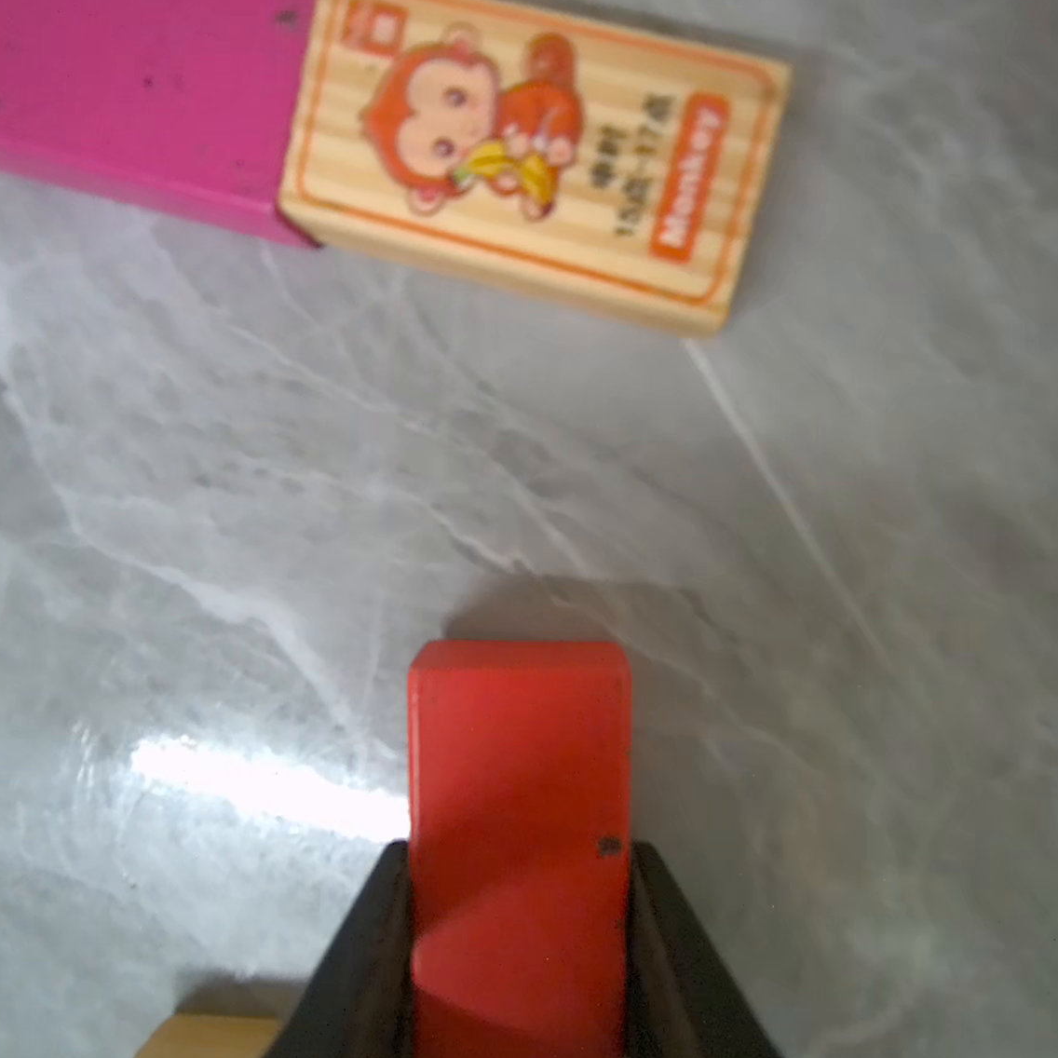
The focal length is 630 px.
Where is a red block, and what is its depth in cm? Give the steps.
Location: (519, 712)
Endpoints: (410, 862), (628, 862)
Span in the image = 628 - 410 = 218 px
Real span ≈ 2.9 cm
Distance from the camera = focal length * real span / span in the image = 630 * 2.9 / 218 = 8.4 cm
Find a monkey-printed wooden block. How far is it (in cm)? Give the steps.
Location: (531, 149)
Endpoints: (300, 97), (758, 202)
Span in the image = sqrt((758 - 300)^2 + (202 - 97)^2) = 470 px
Real span ≈ 6.0 cm
Distance from the camera = focal length * real span / span in the image = 630 * 6.0 / 470 = 8.0 cm
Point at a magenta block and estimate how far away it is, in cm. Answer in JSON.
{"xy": [109, 79], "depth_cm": 8.4}
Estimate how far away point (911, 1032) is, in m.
0.095
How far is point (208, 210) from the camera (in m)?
0.090
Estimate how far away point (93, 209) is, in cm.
10.1
